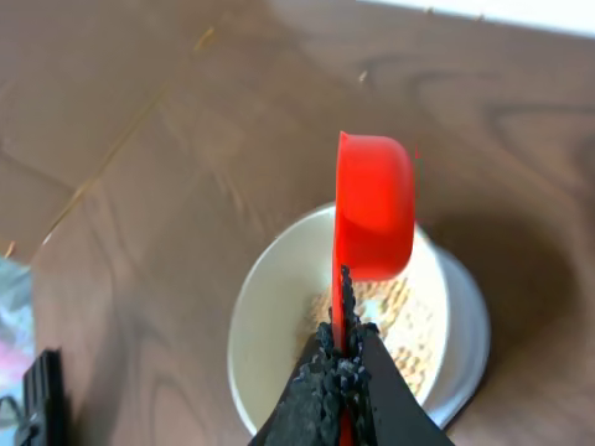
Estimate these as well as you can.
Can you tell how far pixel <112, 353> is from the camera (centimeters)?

58.7

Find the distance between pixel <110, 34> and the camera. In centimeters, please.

81.6

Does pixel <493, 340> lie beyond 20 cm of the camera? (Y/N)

Y

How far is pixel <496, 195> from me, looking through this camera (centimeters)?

33.0

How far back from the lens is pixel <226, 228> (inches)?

21.5

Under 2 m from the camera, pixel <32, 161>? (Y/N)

Y

